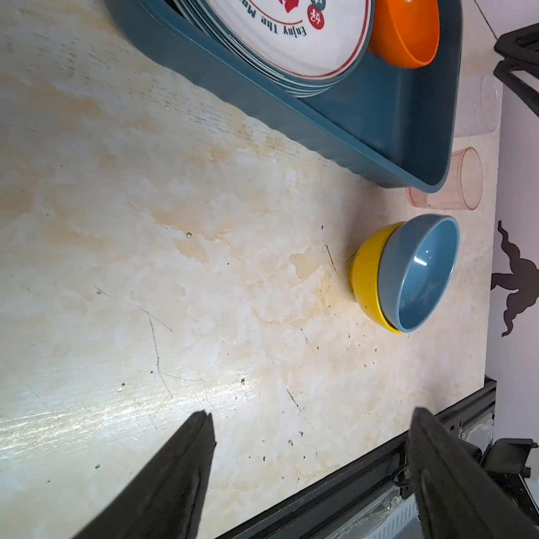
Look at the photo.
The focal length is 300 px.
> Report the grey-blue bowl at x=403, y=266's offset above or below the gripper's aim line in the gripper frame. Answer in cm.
3.8 centimeters down
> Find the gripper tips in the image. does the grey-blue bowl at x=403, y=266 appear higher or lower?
Higher
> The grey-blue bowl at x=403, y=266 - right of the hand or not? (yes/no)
Yes
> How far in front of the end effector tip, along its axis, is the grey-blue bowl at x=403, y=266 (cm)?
17.1 centimeters
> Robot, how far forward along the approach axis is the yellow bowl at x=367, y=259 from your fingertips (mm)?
206 millimeters
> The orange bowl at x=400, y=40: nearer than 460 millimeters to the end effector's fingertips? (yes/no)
Yes
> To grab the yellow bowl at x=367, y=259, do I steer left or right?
Right
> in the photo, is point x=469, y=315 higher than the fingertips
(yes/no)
Yes
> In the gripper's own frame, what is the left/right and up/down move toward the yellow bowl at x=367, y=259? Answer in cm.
6.5 centimeters right; 4.9 centimeters down
